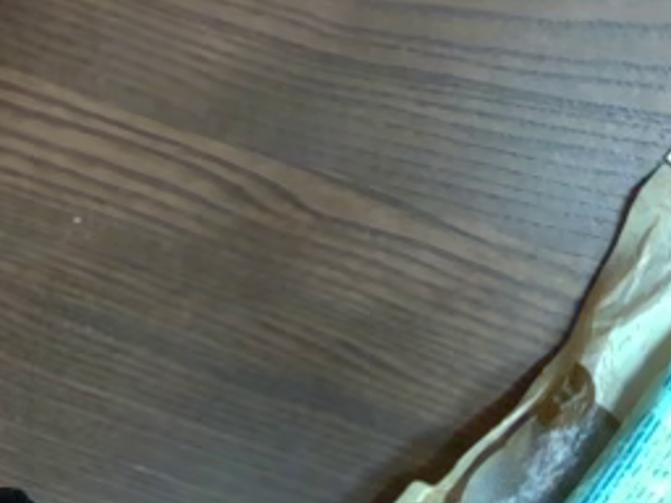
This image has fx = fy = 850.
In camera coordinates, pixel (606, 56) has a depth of 285mm.
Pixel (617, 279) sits 277mm from the camera.
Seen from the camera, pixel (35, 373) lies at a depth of 319mm.
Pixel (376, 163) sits 298mm from the camera.
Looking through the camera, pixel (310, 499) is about 310mm away.
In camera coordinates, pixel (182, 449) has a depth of 315mm.
